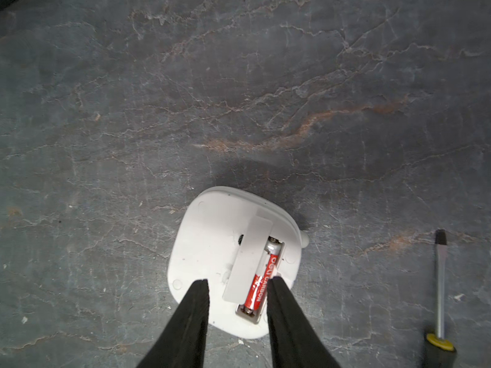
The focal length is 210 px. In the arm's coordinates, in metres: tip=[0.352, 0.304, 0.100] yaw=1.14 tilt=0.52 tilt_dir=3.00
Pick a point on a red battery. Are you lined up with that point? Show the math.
Red battery: pixel (265, 270)
Spot straight below the gripper: (249, 260)
Gap right in the image ≈ 0.011 m
Gap up in the image ≈ -0.007 m
Image right, in the arm's axes = (cos(yaw), sin(yaw)) = (cos(1.14), sin(1.14)) = (0.418, 0.909)
Image up, in the arm's axes = (-sin(yaw), cos(yaw)) = (-0.909, 0.418)
Move = gap right × image right + gap up × image up = 0.011 × (0.418, 0.909) + (-0.007) × (-0.909, 0.418) = (0.011, 0.007) m
Goal = tip + move = (0.352, 0.304) + (0.011, 0.007) = (0.363, 0.311) m
Length of the move = √(0.011² + 0.007²) = 0.013 m
Lined up (within 0.02 m)? 0.013 < 0.02, so yes
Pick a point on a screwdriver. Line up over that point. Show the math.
Screwdriver: pixel (439, 349)
Spot straight below the gripper: (249, 260)
Gap right in the image ≈ 0.133 m
Gap up in the image ≈ -0.061 m
Image right, in the arm's axes = (cos(yaw), sin(yaw)) = (cos(1.14), sin(1.14)) = (0.418, 0.909)
Image up, in the arm's axes = (-sin(yaw), cos(yaw)) = (-0.909, 0.418)
Move = gap right × image right + gap up × image up = 0.133 × (0.418, 0.909) + (-0.061) × (-0.909, 0.418) = (0.111, 0.095) m
Goal = tip + move = (0.352, 0.304) + (0.111, 0.095) = (0.463, 0.399) m
Length of the move = √(0.111² + 0.095²) = 0.146 m
Already lined up (within 0.02 m)? 0.146 ≥ 0.02, so no
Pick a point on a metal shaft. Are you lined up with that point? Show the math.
Metal shaft: pixel (441, 247)
Spot straight below the gripper: (249, 260)
Gap right in the image ≈ 0.141 m
Gap up in the image ≈ 0.004 m
Image right, in the arm's axes = (cos(yaw), sin(yaw)) = (cos(1.14), sin(1.14)) = (0.418, 0.909)
Image up, in the arm's axes = (-sin(yaw), cos(yaw)) = (-0.909, 0.418)
Move = gap right × image right + gap up × image up = 0.141 × (0.418, 0.909) + 0.004 × (-0.909, 0.418) = (0.055, 0.130) m
Goal = tip + move = (0.352, 0.304) + (0.055, 0.130) = (0.407, 0.434) m
Length of the move = √(0.055² + 0.130²) = 0.141 m
Lined up (within 0.02 m)? 0.141 ≥ 0.02, so no
